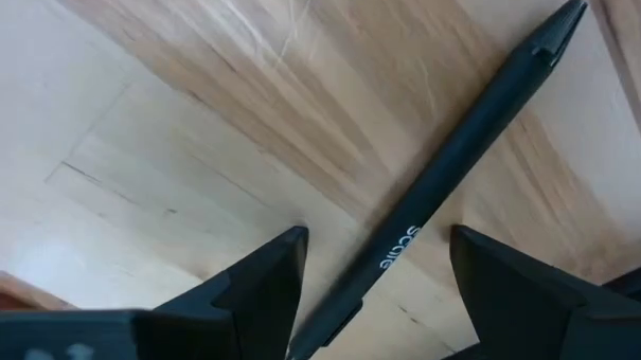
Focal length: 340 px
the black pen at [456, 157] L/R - right
